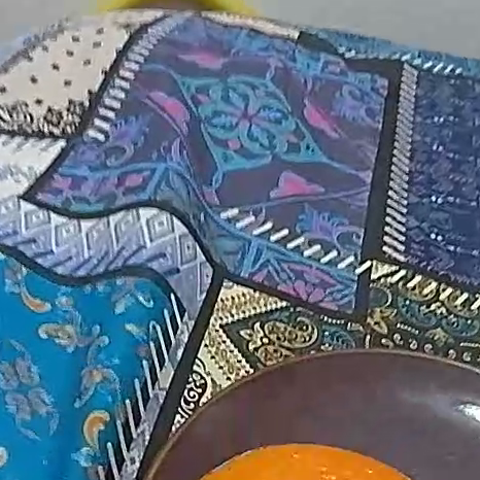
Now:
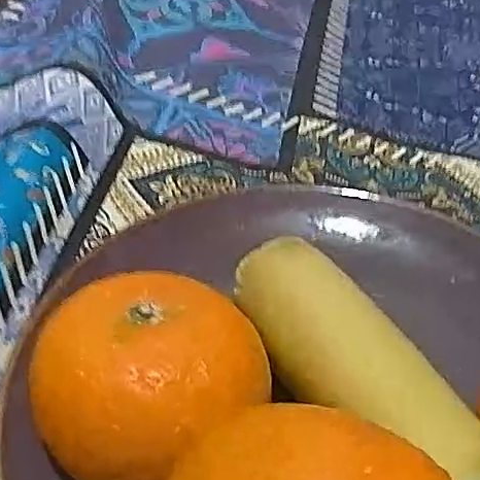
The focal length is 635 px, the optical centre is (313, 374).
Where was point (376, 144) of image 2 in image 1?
[441, 290]
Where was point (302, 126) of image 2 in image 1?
[374, 271]
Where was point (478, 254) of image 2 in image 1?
out of view
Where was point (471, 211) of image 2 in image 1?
out of view
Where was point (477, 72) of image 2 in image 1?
out of view
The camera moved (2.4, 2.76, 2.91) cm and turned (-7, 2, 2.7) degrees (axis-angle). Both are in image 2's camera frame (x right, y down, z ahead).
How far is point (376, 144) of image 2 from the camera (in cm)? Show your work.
Same point in image 1: (441, 290)
Lens distortion: too large to triangulate
Depth ≈ 32.0 cm
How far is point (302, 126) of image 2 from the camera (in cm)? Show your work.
Same point in image 1: (374, 271)
Lens distortion: too large to triangulate
Depth ≈ 31.1 cm
